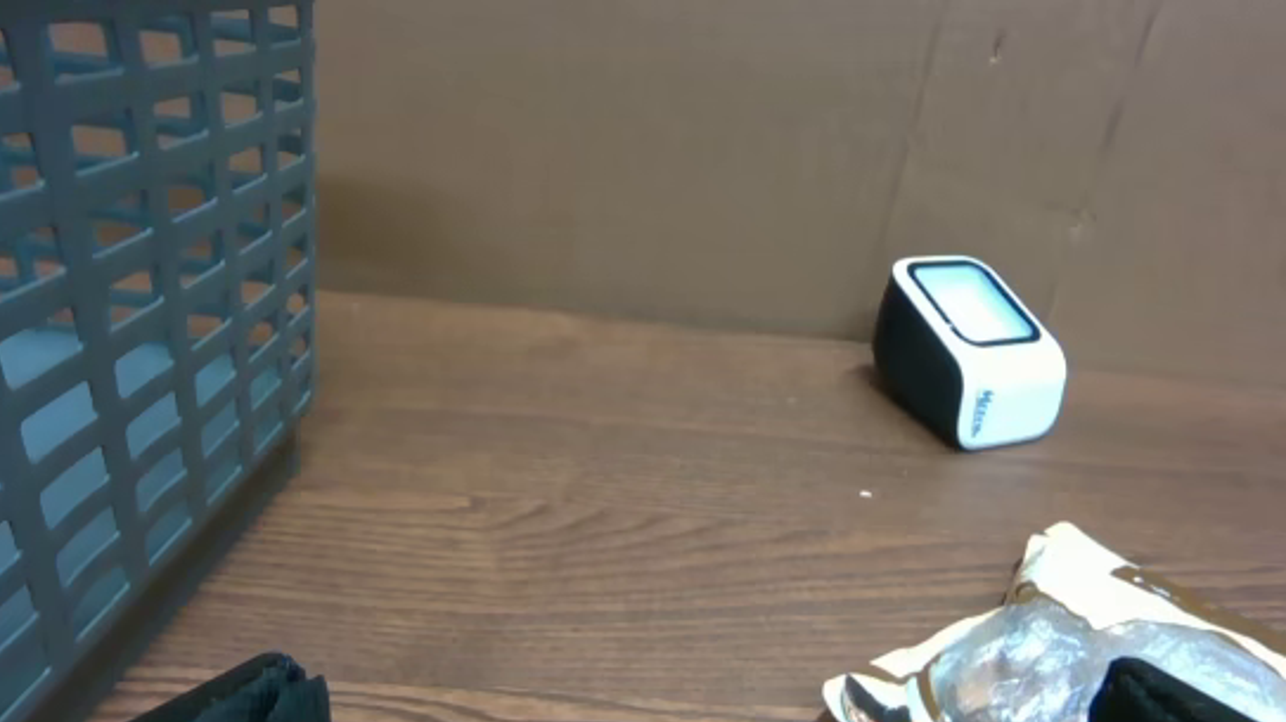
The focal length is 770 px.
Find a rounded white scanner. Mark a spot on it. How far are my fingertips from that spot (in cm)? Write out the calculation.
Where the fingertips would meet: at (674, 701), depth ≈ 9.5 cm
Rounded white scanner: at (967, 351), depth ≈ 47.4 cm
Forward = object depth - fingertip depth = 47.4 - 9.5 = 37.9 cm
Right of the fingertips ≈ 17.7 cm
Down from the fingertips ≈ -8.2 cm
Distance = sqrt(forward^2 + right^2 + down^2) = sqrt(37.9^2 + 17.7^2 + (-8.2)^2) = 42.6 cm
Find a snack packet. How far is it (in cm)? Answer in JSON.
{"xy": [967, 706], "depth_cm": 28.4}
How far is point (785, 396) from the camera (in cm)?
53.3
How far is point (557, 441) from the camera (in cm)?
45.3
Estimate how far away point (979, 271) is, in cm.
53.4
